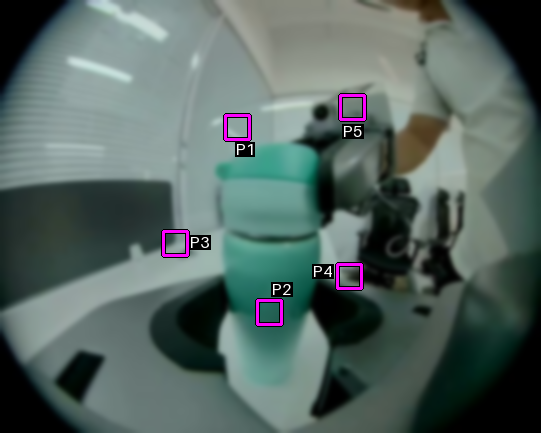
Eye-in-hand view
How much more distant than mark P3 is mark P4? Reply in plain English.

The extra depth of mark P4 over mark P3 is 94.9 cm.

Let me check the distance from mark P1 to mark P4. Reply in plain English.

The 3D distance between mark P1 and mark P4 comes to 198.0 cm.

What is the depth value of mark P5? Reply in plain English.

From where the picture was taken, mark P5 is about 9.1 cm away.

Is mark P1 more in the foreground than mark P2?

nope

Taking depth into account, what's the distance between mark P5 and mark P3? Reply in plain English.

Straight-line distance, mark P5 to mark P3: 62.8 cm.

